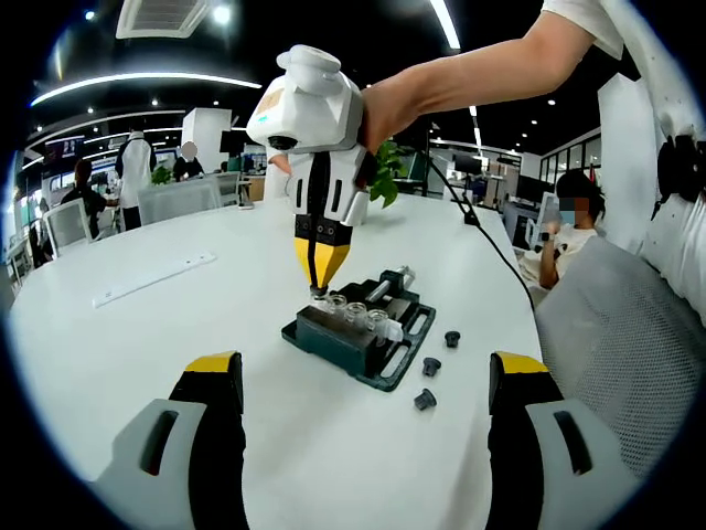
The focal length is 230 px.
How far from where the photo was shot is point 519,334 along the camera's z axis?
256mm

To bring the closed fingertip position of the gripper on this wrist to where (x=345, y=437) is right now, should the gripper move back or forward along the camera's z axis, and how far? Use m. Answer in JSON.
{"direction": "forward", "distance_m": 0.019}

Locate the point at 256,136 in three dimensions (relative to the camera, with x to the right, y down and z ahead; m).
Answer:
(-0.079, -0.089, 0.144)

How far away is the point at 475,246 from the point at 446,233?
0.138m

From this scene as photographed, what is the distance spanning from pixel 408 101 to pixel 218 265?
0.424m

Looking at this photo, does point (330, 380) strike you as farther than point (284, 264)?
No

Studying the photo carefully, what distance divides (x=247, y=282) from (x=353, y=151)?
283mm

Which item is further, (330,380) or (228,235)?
(228,235)

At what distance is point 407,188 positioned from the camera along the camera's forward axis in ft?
6.483

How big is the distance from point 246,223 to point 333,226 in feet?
2.094

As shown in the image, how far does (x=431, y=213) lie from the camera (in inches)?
43.36

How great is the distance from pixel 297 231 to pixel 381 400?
175 mm

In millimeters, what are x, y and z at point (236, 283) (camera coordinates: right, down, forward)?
(-206, 43, 342)

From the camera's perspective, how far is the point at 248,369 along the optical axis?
0.612 ft

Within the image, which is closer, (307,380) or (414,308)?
(307,380)

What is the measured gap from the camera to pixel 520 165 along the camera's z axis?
4827 mm

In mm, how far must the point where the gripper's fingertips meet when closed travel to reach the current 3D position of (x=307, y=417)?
89

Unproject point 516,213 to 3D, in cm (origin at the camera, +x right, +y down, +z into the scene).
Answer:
(180.2, -50.2, 226.1)

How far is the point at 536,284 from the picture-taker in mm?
777

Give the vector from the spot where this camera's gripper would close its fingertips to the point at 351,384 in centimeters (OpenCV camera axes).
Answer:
(-1.3, 5.6, 7.2)

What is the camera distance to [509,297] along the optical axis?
1.160ft

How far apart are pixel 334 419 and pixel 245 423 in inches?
2.86

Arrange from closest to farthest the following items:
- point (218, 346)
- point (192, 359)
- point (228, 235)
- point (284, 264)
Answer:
point (192, 359) → point (218, 346) → point (284, 264) → point (228, 235)

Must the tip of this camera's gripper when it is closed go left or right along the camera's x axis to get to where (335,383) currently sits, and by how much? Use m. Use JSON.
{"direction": "left", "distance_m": 0.027}

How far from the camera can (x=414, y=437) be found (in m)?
0.136

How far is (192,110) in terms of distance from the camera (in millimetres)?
3427

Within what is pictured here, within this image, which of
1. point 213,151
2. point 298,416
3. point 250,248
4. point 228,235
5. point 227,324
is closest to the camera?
point 298,416
